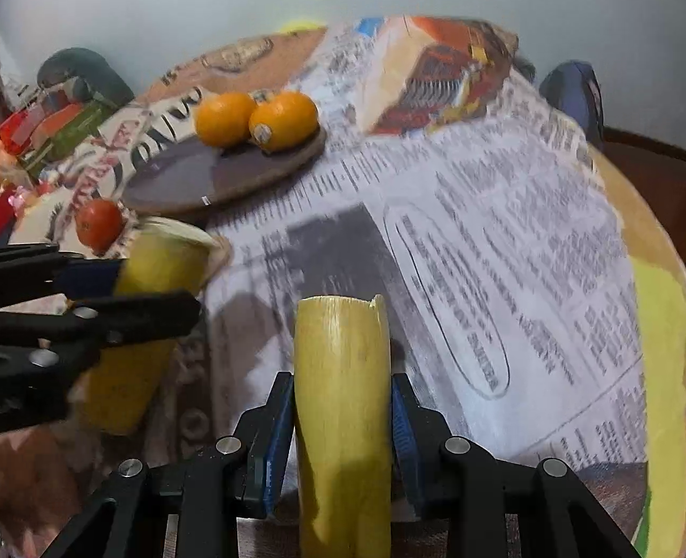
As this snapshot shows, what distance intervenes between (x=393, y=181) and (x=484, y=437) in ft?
0.560

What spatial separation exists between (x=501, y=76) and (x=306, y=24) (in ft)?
3.489

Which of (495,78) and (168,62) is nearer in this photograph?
(495,78)

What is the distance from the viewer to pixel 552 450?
0.104 meters

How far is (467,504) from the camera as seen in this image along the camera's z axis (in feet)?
0.174

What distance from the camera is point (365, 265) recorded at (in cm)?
18.3

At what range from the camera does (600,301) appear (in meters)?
0.140

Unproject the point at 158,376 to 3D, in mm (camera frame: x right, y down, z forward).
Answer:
(-84, 43, 129)

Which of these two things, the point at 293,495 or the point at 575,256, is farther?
the point at 575,256

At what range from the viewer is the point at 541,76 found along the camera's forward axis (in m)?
0.994

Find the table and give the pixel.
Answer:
(658, 324)

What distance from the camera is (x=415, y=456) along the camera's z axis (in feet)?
0.237

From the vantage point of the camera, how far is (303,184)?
0.239m

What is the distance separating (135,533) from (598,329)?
0.648ft

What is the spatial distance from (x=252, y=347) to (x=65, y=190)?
41.6 cm

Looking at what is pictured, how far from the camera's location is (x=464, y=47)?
36.1 centimetres

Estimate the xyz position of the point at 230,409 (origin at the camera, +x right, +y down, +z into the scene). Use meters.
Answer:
(-0.055, 0.062, 0.144)

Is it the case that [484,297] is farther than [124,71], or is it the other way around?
[124,71]
